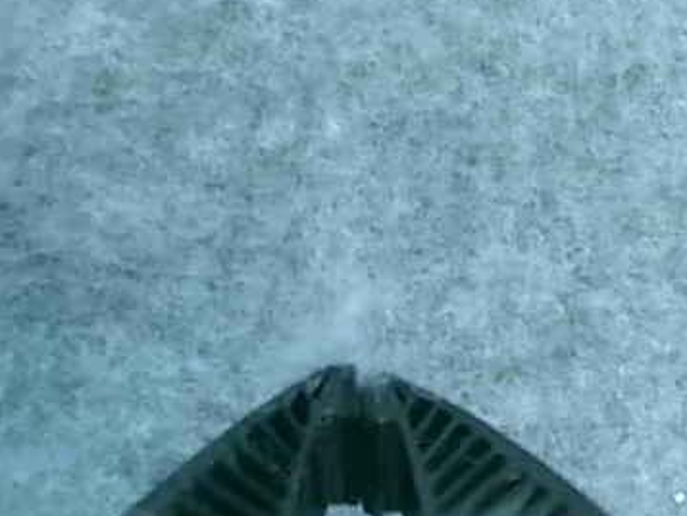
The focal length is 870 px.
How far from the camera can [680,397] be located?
16.1 cm

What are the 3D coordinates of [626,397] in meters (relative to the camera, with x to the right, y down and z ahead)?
(0.053, 0.026, 0.160)

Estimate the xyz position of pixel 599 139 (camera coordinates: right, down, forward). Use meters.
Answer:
(0.050, -0.023, 0.165)

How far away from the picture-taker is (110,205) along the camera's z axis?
0.15 meters

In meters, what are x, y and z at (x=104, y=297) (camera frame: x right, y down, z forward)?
(-0.037, 0.006, 0.144)

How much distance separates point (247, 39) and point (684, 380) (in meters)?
0.10

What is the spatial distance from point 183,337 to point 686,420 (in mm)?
94

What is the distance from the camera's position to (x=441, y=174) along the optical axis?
16.0 centimetres

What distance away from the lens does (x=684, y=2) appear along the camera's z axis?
0.17 m

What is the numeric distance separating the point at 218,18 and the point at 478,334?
0.242 ft

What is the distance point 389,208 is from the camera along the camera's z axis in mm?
158

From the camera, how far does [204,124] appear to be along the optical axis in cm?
15.5

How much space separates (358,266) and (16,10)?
73 millimetres

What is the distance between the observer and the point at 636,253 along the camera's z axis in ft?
0.54

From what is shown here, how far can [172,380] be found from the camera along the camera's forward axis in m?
0.14

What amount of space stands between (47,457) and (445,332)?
0.07 metres

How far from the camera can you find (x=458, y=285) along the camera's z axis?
158 millimetres

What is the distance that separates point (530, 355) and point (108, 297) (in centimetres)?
7.3
